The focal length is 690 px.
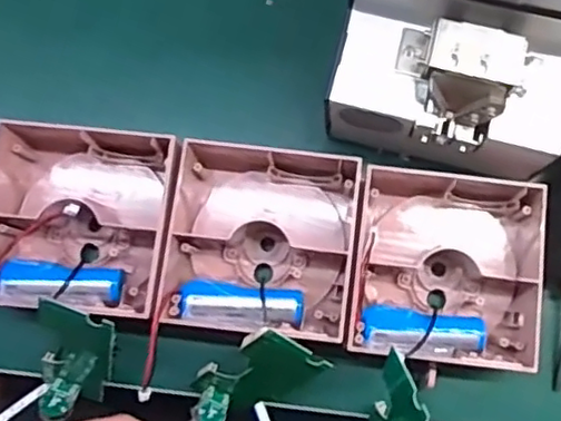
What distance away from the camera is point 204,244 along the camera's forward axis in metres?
0.400

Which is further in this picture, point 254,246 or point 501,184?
point 254,246

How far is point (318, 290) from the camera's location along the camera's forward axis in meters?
0.405

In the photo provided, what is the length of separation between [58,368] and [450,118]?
0.860 feet

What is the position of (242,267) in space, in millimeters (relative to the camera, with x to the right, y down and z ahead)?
(-22, 33, 408)

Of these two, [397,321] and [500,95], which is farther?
[397,321]

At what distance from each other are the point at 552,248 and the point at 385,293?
3.94 inches

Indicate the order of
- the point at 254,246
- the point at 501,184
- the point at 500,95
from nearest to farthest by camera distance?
the point at 500,95 < the point at 501,184 < the point at 254,246

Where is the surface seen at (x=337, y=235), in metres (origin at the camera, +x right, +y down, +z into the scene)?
(0.034, 0.015, 0.408)

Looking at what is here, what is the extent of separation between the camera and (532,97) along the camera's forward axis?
0.340 metres

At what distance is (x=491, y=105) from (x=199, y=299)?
19.0 centimetres

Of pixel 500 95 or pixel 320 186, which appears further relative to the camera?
pixel 320 186

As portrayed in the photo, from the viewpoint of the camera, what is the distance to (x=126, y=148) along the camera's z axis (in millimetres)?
418

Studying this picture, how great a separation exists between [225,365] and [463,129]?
0.613 feet

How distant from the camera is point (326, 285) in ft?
1.332

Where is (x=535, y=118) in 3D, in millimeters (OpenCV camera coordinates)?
(131, -47, 339)

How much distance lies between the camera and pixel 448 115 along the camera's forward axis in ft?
1.135

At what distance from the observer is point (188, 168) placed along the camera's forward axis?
394 mm

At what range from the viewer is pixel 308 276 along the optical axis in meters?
0.404

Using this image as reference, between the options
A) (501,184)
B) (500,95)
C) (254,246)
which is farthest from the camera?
(254,246)

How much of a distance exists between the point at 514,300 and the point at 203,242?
0.184 m

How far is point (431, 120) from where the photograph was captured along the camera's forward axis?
0.346 metres

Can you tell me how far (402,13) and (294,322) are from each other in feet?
0.579
